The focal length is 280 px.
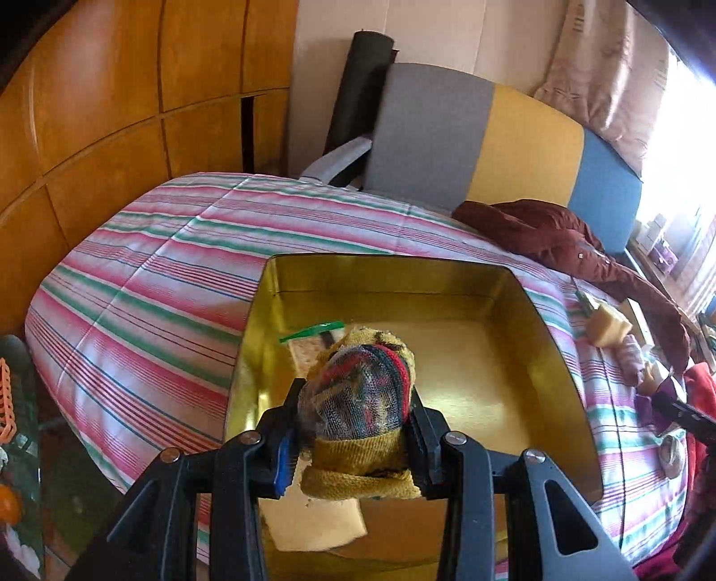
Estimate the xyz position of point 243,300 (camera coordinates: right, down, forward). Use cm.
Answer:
(-11.9, -1.4, 28.8)

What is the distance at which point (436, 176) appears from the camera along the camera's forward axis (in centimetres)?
85.9

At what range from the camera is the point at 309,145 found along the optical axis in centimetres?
120.0

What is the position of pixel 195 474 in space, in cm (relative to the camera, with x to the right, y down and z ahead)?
(-4.8, 5.0, 6.3)

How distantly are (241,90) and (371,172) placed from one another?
61.3cm

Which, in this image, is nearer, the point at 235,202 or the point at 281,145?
the point at 235,202

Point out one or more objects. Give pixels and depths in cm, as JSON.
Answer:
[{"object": "open gold box", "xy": [477, 372], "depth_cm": 25.5}, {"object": "green-edged packet", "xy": [311, 333], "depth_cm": 23.5}, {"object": "rolled multicoloured sock", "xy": [363, 393], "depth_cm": 9.0}]

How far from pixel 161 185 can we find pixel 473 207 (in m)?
0.69

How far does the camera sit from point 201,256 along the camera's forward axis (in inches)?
12.96

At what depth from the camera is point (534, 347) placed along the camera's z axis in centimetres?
24.3

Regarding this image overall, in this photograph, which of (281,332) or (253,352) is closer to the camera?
(253,352)

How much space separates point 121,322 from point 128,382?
0.294 feet

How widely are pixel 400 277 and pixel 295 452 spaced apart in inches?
9.39

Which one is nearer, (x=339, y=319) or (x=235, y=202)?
(x=339, y=319)

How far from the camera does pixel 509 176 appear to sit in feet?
2.50

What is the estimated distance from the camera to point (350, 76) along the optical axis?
771 millimetres

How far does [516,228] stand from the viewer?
377 mm

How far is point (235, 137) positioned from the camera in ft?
2.71
